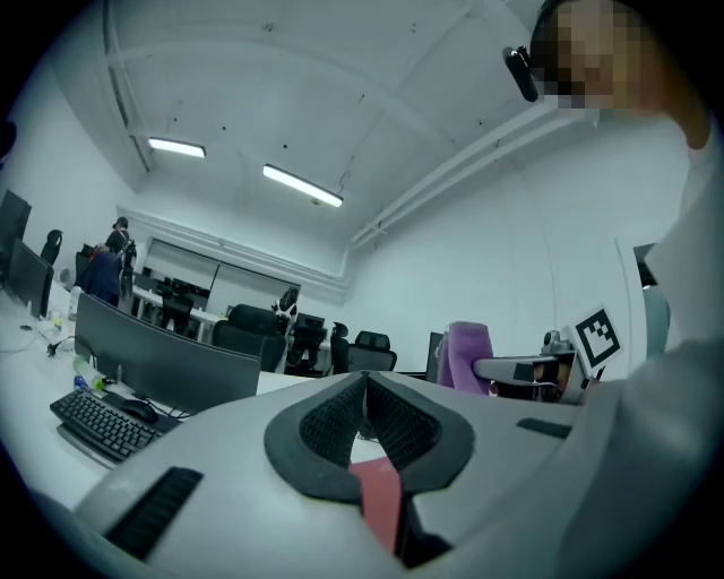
the spot at (503, 346) depth from viewpoint: 1.02 meters
the spot at (332, 440) distance from viewpoint: 0.07 meters
nearest pick (the spot at (511, 212), the spot at (315, 193)): The spot at (511, 212)
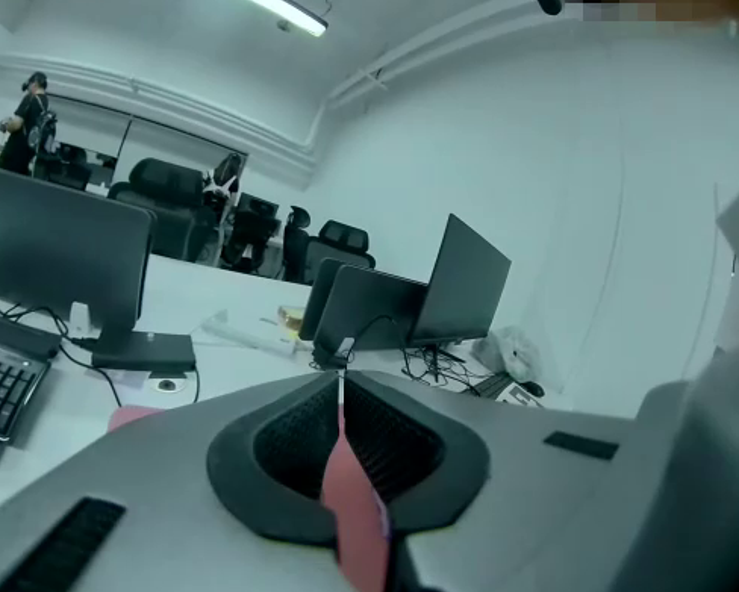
the spot at (235, 161) depth from viewpoint: 1.94 meters
the spot at (323, 220) distance from viewpoint: 2.71 meters
nearest pick (the spot at (199, 183), the spot at (406, 239)): The spot at (199, 183)
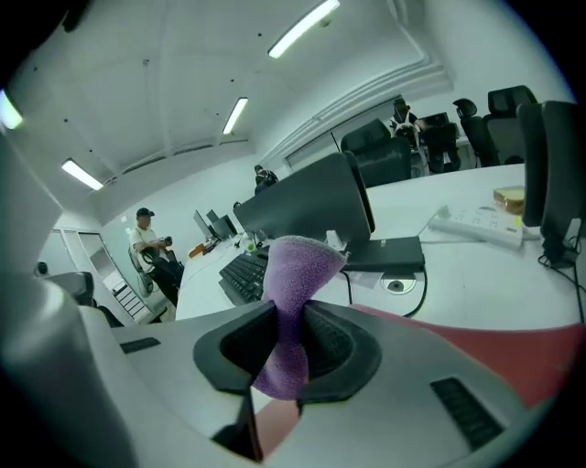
the spot at (248, 307) depth from viewpoint: 0.08 meters
the spot at (295, 319) distance from viewpoint: 0.09 meters
nearest pick (the spot at (292, 109), the spot at (255, 154)): The spot at (292, 109)
